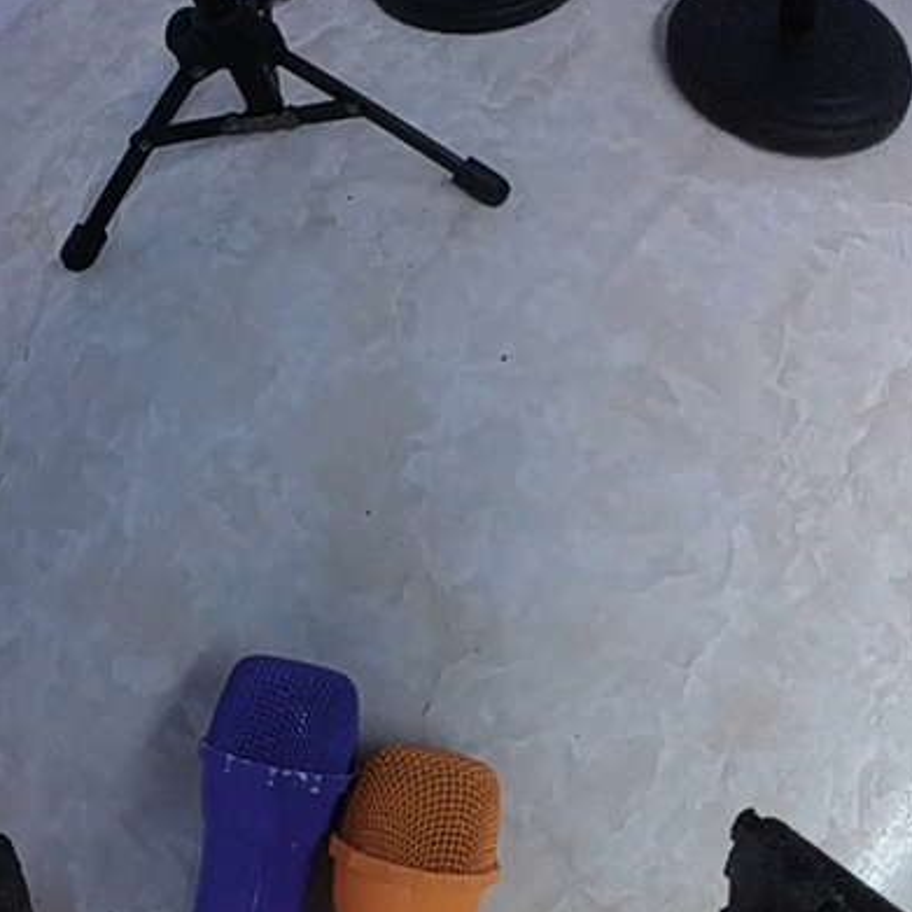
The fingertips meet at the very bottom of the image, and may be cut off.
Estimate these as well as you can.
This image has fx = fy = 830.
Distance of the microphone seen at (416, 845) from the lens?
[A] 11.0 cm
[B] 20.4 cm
B
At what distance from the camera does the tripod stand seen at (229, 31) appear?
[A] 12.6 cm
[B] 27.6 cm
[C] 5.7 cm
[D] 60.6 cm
B
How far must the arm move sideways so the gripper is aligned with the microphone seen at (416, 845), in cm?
1.2 cm to the right
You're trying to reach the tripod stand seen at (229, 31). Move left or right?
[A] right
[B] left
B
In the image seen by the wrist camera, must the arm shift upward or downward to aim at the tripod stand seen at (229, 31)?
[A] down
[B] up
B
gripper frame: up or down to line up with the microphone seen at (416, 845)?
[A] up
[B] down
B
